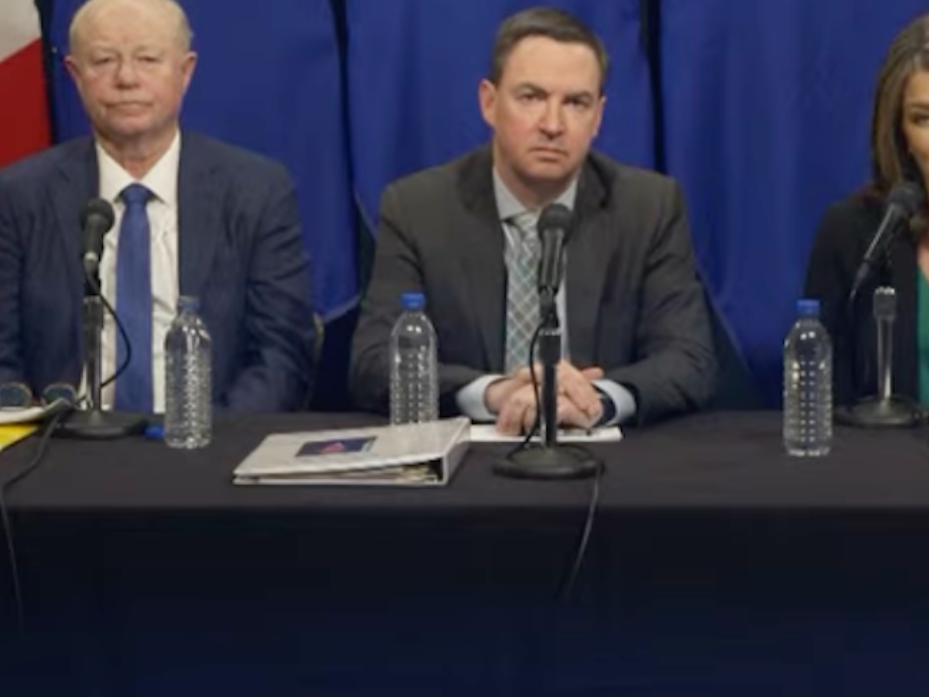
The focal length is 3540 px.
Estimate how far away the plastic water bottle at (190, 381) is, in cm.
554.3
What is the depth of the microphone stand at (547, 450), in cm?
490.2
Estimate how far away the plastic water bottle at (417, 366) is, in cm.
602.0
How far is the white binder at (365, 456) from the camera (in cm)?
482.8
